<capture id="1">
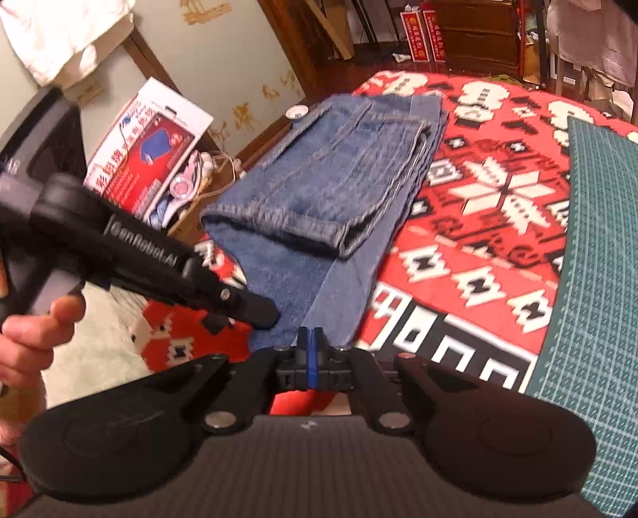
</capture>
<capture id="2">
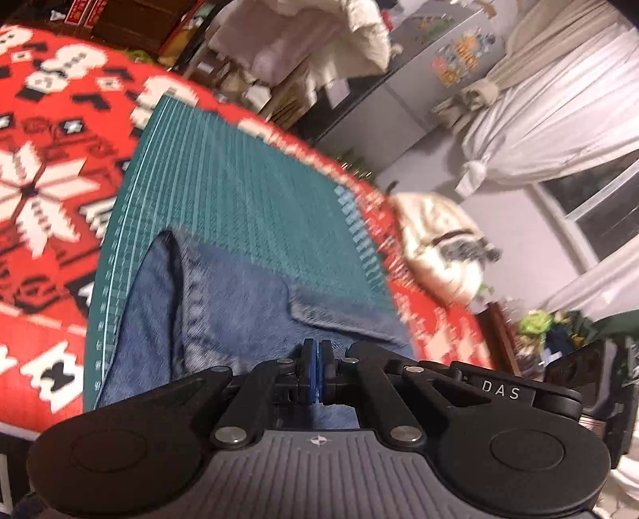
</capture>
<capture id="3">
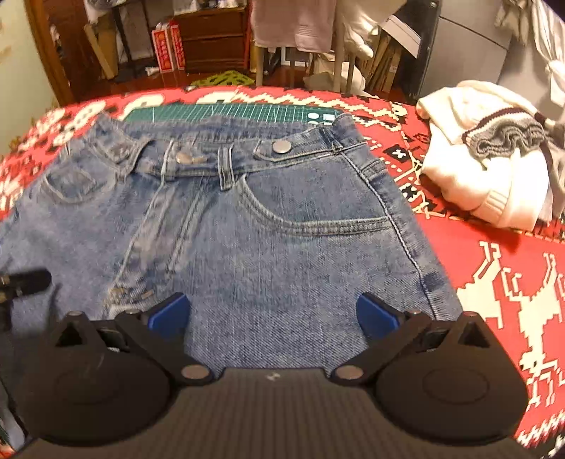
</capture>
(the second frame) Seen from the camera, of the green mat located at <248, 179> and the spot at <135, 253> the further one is the green mat located at <248, 179>.
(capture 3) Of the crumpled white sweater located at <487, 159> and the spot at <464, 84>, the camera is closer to the crumpled white sweater located at <487, 159>.
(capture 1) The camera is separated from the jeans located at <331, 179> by 234 mm.
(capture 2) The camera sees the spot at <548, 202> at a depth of 1067 mm.
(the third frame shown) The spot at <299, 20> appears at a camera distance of 651 mm.
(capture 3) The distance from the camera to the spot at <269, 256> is 163 mm.
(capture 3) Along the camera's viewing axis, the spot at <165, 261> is 161 mm out.
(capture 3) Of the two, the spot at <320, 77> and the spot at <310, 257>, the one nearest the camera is the spot at <310, 257>.
